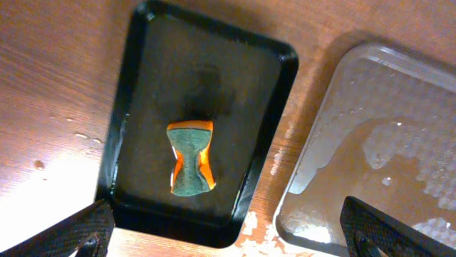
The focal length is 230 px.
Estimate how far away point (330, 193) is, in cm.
34.4
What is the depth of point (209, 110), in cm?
30.3
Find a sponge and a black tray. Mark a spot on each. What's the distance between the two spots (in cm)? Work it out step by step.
Sponge: pixel (189, 133), depth ≈ 27.4 cm
Black tray: pixel (206, 71), depth ≈ 29.2 cm
Gap in the image plane ≈ 7.9 cm
Depth gap = 29.2 − 27.4 = 1.8 cm
Straight-line distance = √(gap in the image plane² + depth gap²) = √(7.9² + 1.8²) = 8.1 cm
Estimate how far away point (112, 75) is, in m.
0.29
